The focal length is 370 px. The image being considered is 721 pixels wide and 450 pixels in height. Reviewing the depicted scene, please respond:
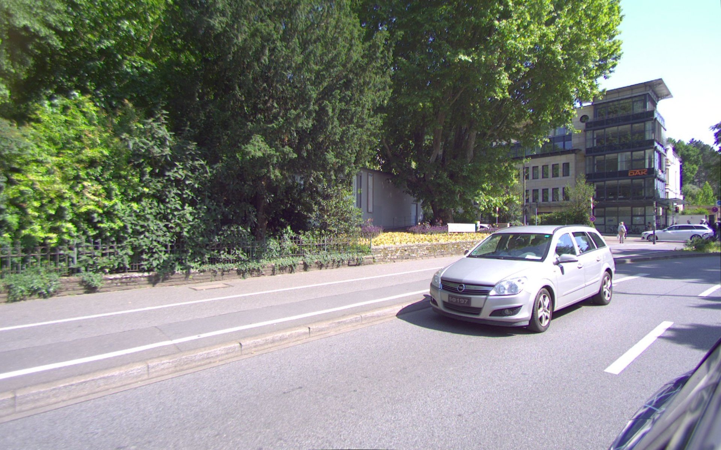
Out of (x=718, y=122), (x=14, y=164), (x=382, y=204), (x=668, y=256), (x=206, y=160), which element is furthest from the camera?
(x=718, y=122)

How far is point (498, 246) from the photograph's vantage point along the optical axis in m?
6.56

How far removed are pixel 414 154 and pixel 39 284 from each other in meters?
26.2

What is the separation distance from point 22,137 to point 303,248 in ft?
21.4

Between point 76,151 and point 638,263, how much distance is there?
57.0 ft

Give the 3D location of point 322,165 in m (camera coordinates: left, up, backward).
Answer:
(0.93, 1.48, -10.31)

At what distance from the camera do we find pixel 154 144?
348 inches

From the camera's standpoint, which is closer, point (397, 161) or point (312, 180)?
point (312, 180)

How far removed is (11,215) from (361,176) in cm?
2399

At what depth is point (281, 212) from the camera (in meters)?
13.2

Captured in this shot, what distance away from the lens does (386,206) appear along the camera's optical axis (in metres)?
32.4

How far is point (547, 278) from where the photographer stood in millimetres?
5293

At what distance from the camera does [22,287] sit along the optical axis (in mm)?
6517

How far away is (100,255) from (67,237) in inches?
29.0

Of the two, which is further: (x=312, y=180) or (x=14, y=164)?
(x=312, y=180)

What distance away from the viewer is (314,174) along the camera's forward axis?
473 inches

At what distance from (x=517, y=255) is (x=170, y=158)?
7.89m

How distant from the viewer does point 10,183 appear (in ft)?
23.9

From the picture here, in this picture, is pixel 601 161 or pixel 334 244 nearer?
pixel 334 244

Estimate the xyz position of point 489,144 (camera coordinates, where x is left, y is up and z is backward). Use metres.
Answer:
(-10.49, 5.81, -29.32)

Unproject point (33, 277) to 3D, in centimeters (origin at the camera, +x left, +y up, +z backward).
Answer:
(582, -99, -674)

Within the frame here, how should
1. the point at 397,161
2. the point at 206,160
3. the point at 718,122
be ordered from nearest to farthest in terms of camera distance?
the point at 206,160, the point at 397,161, the point at 718,122

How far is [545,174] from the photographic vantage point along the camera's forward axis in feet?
180
